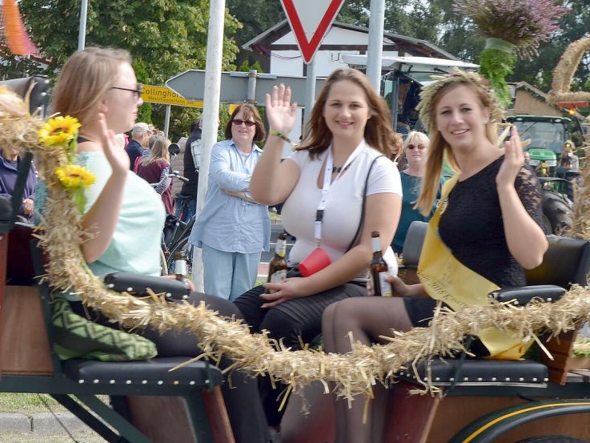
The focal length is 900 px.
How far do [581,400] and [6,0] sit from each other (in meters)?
2.85

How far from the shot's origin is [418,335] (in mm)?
3221

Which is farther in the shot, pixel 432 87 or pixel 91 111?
pixel 432 87

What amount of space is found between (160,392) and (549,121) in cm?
1951

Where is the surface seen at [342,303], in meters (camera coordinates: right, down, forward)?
(0.18, 0.31, 3.39)

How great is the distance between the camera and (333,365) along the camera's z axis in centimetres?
315

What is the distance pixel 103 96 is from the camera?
10.3 feet

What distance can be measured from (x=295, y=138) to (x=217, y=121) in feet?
67.3

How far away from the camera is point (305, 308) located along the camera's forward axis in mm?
3580

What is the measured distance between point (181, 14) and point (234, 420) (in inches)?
1347

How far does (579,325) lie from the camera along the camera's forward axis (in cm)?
343

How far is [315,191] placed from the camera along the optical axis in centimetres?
386

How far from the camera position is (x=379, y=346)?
3227 mm

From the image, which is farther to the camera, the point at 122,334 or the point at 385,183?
the point at 385,183

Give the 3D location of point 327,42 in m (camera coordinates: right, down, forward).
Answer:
(1.37, -7.46, 37.68)

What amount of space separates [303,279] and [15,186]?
1.25m

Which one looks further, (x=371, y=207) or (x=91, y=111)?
(x=371, y=207)

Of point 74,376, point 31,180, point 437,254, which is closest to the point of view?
point 74,376

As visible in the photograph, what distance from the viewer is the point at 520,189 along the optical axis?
3386mm

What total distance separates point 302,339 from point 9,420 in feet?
7.97

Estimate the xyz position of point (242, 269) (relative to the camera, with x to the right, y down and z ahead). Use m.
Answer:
(-0.40, 0.36, 6.77)

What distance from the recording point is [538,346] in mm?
3551

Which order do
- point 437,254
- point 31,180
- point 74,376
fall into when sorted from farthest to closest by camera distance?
point 31,180 → point 437,254 → point 74,376
